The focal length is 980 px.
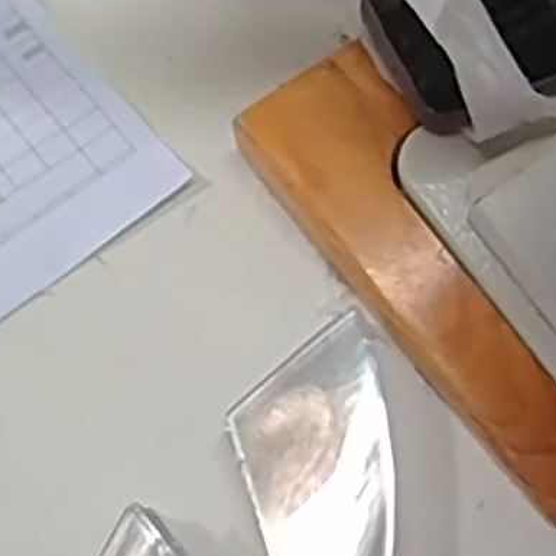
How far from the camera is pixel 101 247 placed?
15.55 inches

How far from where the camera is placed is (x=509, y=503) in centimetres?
34.3

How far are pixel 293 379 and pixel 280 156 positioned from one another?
0.286ft

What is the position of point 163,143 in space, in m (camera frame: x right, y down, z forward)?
(-0.048, -0.057, 0.413)

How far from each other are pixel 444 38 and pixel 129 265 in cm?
15.5

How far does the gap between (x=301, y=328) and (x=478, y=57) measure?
122mm

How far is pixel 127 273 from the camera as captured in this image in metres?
0.392

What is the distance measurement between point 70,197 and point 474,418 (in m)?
0.184

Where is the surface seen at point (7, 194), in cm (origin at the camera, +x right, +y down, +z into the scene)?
(-10.9, -3.4, 40.4)

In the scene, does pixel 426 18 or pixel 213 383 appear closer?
pixel 426 18

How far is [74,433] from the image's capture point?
367 millimetres

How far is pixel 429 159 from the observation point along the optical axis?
1.229 ft

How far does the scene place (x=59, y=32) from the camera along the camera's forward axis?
1.436ft

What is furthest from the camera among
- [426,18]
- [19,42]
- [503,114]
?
[19,42]

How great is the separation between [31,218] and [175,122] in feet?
0.235

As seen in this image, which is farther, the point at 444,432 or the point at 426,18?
the point at 444,432

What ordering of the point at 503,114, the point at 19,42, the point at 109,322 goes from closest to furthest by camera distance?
the point at 503,114
the point at 109,322
the point at 19,42

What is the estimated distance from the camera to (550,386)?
0.352 meters

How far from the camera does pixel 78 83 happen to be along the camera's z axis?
426 millimetres

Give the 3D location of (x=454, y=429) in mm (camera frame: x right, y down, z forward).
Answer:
(64, 55, 357)

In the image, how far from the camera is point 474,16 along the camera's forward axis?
33.1 centimetres

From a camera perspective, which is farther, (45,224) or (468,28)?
(45,224)
